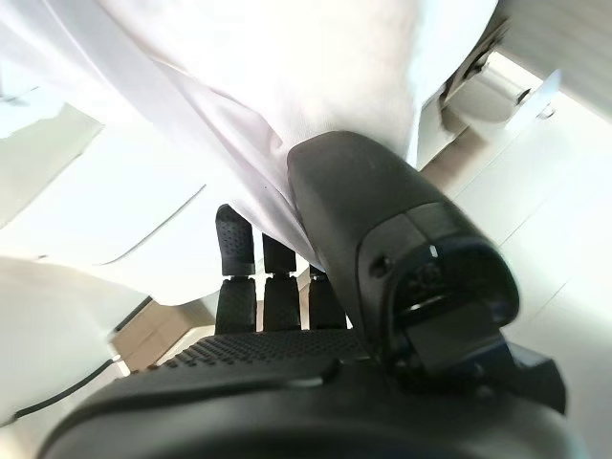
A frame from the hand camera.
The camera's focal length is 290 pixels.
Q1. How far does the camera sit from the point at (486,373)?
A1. Looks like 46 millimeters.

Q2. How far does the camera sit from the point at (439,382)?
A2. Looks like 45 millimeters.

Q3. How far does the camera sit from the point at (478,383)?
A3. Looks like 46 millimeters.

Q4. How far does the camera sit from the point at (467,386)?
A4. Looks like 46 millimeters.

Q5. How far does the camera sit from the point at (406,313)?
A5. Looks like 51 millimeters.

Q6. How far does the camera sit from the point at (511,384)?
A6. Looks like 45 millimeters.

